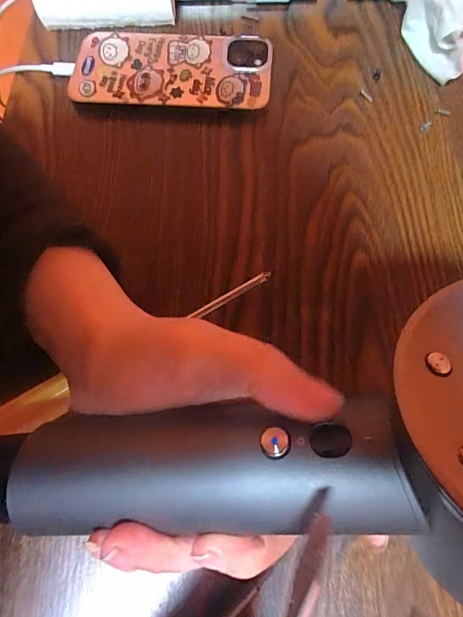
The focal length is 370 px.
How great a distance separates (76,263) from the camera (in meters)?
0.165

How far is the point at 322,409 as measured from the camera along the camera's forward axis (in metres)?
0.111

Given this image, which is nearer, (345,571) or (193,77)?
(345,571)

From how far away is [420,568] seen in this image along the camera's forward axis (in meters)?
0.182

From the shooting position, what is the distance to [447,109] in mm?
240

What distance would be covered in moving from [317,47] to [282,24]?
3.9 centimetres

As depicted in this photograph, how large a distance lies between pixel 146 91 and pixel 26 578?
0.281 metres

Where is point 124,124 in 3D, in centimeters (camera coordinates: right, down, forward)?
(-7.7, -13.4, 25.5)

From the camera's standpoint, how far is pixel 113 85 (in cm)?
25.0

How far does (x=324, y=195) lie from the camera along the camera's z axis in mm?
230

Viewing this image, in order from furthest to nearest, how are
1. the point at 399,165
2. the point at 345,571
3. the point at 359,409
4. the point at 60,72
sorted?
1. the point at 60,72
2. the point at 399,165
3. the point at 345,571
4. the point at 359,409

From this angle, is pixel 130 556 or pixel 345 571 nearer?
pixel 130 556

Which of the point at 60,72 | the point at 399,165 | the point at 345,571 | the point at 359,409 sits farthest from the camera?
the point at 60,72

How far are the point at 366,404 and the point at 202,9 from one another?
0.331 meters

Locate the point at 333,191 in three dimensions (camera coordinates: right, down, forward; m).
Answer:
(0.067, -0.077, 0.230)

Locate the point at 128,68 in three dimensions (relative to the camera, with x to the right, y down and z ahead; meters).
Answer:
(-0.075, -0.176, 0.252)

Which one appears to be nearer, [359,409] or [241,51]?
[359,409]

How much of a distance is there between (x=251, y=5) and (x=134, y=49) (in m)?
0.108

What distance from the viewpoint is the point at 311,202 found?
0.752 feet

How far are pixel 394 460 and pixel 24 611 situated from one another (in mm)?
182

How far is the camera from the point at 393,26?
0.263 meters

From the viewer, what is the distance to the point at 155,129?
0.833 ft

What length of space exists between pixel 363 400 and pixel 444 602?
0.410 ft
